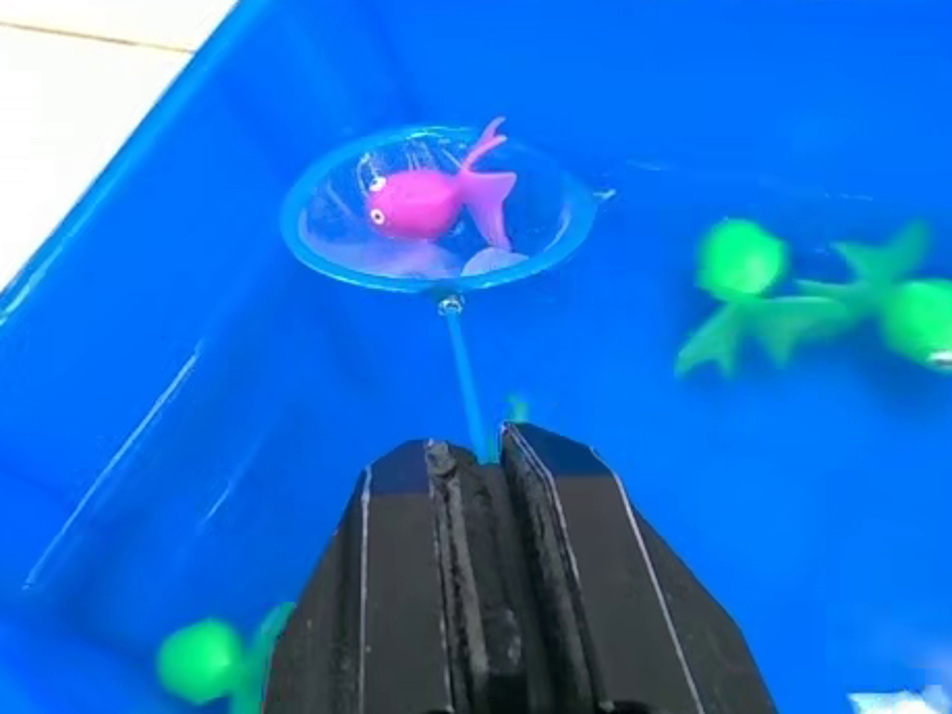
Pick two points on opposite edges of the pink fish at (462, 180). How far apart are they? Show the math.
Actual span ≈ 2.9 cm
Edges: (390, 174), (512, 185)
Span in pixels = sqrt((512 - 390)^2 + (185 - 174)^2) = 122 px
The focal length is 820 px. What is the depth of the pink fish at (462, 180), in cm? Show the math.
Depth = focal length * actual span / span in pixels = 820 * 2.9 / 122 = 19.5 cm
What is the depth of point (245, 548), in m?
0.20
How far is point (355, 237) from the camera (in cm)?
19.2
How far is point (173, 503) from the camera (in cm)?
21.5
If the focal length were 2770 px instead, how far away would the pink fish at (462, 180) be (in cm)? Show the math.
Depth = focal length * actual span / span in pixels = 2770 * 2.9 / 122 = 65.8 cm
